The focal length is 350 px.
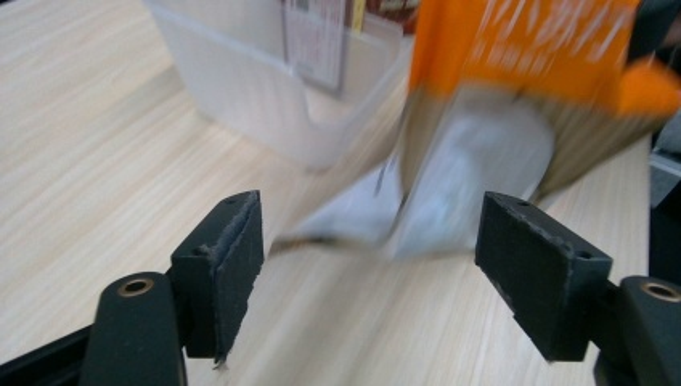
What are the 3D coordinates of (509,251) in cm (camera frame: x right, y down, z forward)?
(4.3, 1.5, 8.9)

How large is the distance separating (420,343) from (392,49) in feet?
0.632

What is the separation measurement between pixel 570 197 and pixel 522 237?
21.6 centimetres

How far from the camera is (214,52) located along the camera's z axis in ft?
0.652

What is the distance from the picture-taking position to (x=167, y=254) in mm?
209

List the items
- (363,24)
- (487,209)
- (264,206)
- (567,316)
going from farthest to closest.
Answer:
(363,24) > (264,206) > (487,209) > (567,316)

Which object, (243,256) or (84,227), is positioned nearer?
(243,256)

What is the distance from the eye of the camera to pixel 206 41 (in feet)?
0.635

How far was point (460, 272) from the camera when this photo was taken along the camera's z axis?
0.218 metres

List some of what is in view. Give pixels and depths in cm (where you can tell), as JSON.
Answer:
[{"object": "tub", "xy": [265, 89], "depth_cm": 20.1}, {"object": "blurred pouch", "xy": [484, 135]}]

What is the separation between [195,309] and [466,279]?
7.27 inches

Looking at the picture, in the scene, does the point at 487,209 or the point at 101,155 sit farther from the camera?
the point at 101,155

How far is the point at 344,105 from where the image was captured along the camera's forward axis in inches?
11.55

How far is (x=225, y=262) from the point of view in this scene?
71 millimetres

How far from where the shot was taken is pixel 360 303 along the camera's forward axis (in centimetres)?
20.2

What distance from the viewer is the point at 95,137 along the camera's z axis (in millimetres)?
257

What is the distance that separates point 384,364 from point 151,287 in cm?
15.3

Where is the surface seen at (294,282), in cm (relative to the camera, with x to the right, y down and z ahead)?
(-2.7, 5.2, 20.6)
